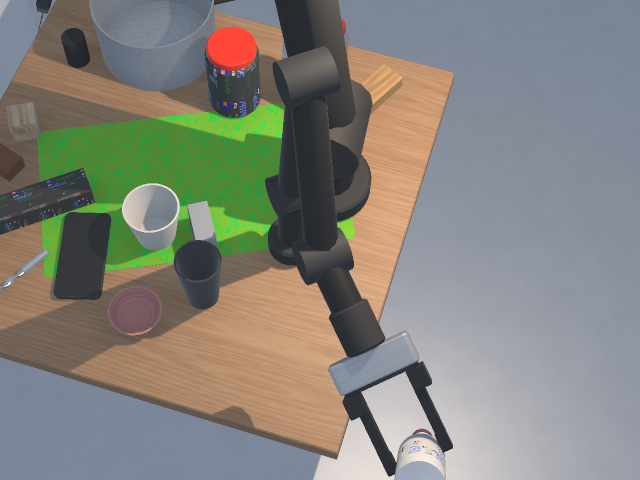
Estimate how far the bottle @ (420, 458) lies from the cube @ (23, 122) in the physical scene.
[A] 1.5 metres
[B] 0.9 metres
[C] 2.4 metres
[D] 0.5 metres
Answer: B
Does the cube @ (23, 122) measure wider than 0.03 metres across?
[A] No
[B] Yes
Answer: B
0.13 metres: is the bowl wider than that?
[A] Yes
[B] No
Answer: B
Please tell me the depth of the bottle @ (420, 458) as seen from the camera.
[A] 1.3 metres
[B] 2.6 metres
[C] 0.3 metres
[D] 0.6 metres
Answer: A
